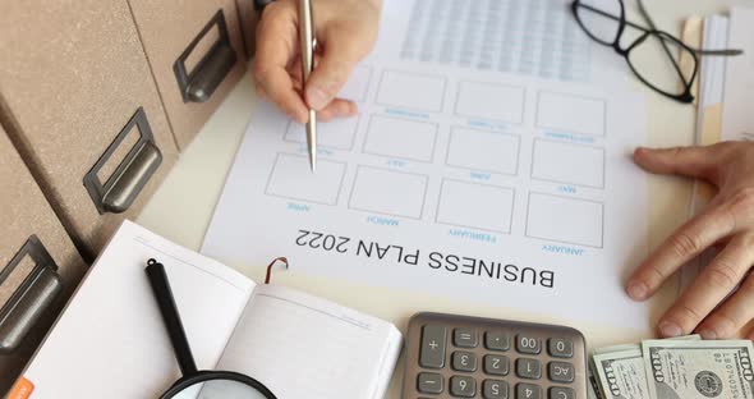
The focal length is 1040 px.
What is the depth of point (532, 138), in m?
0.586
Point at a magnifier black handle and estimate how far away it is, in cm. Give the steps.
Location: (171, 316)
Edge pixels: (151, 260), (191, 375)
Span in the image = √((191 - 151)² + (375 - 260)²) = 122 px
Physical span ≈ 5.8 cm
Distance from the camera = focal length · physical span / span in the image = 1040 · 5.8 / 122 = 49.4 cm
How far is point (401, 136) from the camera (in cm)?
58.7
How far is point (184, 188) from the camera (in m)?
0.567
